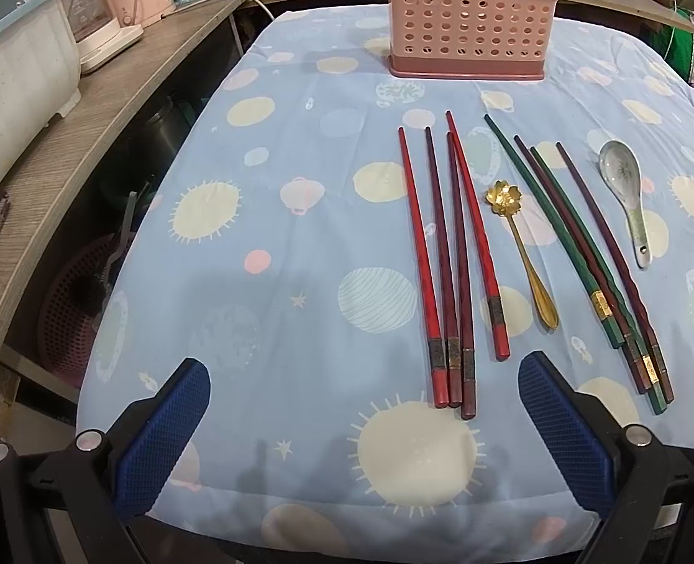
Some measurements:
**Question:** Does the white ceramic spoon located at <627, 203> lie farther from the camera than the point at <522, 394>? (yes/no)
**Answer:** Yes

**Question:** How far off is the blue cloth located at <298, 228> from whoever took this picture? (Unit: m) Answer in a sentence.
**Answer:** The blue cloth located at <298, 228> appears at a camera distance of 0.272 metres.

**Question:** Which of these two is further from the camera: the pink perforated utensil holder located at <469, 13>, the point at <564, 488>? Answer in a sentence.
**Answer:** Of the pink perforated utensil holder located at <469, 13> and the point at <564, 488>, the more distant from the viewpoint is the pink perforated utensil holder located at <469, 13>.

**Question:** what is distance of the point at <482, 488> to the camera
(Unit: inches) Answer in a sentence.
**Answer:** The camera is separated from the point at <482, 488> by 6.6 inches.

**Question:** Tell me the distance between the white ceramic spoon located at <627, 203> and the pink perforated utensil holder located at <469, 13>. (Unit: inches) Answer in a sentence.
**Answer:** The distance from the white ceramic spoon located at <627, 203> to the pink perforated utensil holder located at <469, 13> is 9.4 inches.

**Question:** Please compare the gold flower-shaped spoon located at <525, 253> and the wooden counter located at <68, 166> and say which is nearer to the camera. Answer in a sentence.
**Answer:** Measured from the camera, the closer of the gold flower-shaped spoon located at <525, 253> and the wooden counter located at <68, 166> is the gold flower-shaped spoon.

